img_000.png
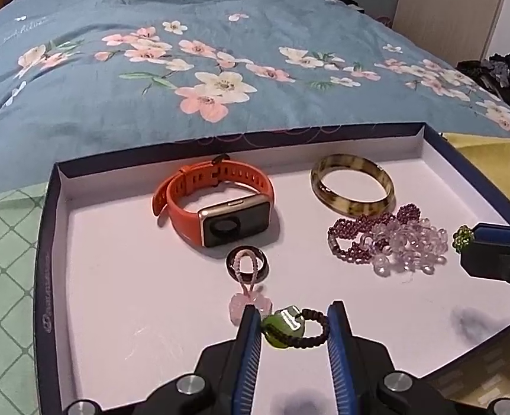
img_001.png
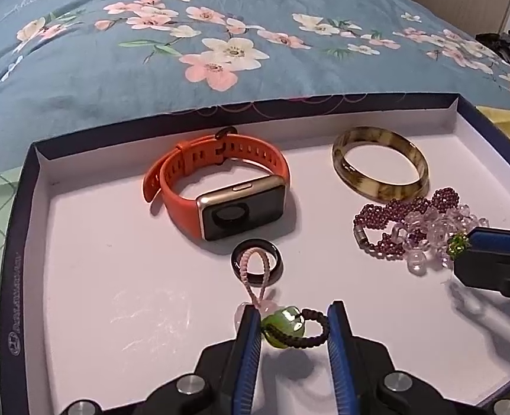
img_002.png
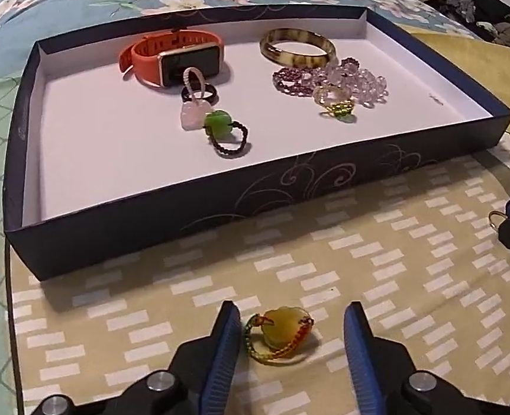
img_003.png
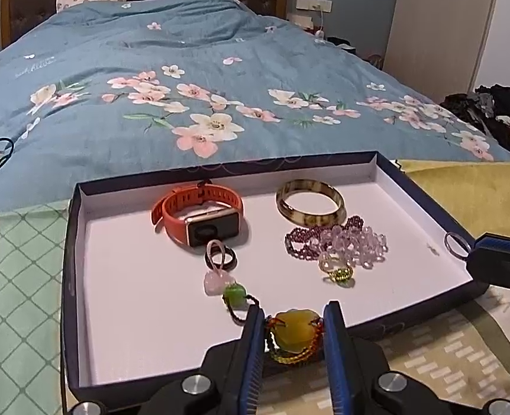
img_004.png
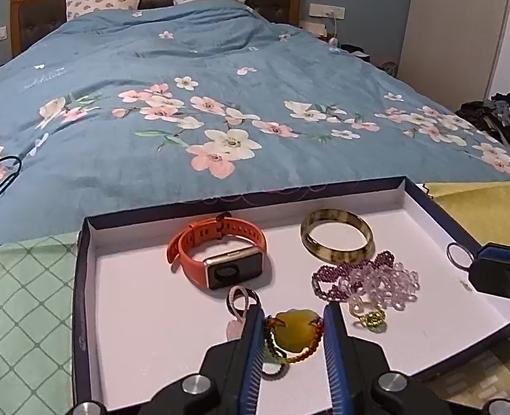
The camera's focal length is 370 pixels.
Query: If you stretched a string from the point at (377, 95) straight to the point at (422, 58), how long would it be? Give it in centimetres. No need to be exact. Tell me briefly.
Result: Estimated: 158 centimeters.
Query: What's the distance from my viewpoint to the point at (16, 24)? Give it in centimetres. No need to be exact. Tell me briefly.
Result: 163 centimeters or so.
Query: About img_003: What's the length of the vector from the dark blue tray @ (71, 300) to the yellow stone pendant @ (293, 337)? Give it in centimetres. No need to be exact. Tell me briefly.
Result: Roughly 14 centimeters.
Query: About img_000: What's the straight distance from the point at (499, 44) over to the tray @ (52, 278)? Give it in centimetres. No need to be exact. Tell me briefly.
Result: 213 centimeters or so.
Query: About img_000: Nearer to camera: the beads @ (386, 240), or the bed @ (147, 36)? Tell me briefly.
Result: Pretty sure it's the beads.
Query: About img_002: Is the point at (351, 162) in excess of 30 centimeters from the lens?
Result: no
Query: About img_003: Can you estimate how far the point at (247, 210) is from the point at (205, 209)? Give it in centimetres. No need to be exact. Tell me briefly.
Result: Around 4 centimeters.
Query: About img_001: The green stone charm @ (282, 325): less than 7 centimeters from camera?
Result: no
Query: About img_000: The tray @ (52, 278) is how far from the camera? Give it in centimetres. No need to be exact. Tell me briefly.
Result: About 16 centimeters.
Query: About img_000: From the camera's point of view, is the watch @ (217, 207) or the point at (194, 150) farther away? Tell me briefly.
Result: The farther one is the point at (194, 150).
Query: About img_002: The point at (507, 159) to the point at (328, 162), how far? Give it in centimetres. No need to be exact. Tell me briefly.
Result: Just about 16 centimeters.
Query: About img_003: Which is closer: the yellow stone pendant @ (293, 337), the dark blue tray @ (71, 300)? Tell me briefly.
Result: That would be the yellow stone pendant.
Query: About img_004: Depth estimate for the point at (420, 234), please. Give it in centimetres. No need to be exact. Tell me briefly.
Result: It's 31 centimeters away.
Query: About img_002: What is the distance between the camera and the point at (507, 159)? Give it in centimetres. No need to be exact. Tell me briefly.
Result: Roughly 21 centimeters from the viewpoint.
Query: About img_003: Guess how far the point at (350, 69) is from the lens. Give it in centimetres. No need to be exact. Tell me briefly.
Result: Looks like 113 centimeters.
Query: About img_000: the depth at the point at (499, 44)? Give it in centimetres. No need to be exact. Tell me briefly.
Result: Maybe 149 centimeters.
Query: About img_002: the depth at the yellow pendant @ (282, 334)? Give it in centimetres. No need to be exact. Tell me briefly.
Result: Around 12 centimeters.
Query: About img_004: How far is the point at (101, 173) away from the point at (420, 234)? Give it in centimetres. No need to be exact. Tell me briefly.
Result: About 40 centimeters apart.
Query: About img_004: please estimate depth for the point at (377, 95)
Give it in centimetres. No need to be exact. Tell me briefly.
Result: 101 centimeters or so.
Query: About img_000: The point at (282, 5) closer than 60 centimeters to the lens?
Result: no
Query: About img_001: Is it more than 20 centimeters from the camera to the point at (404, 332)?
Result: no
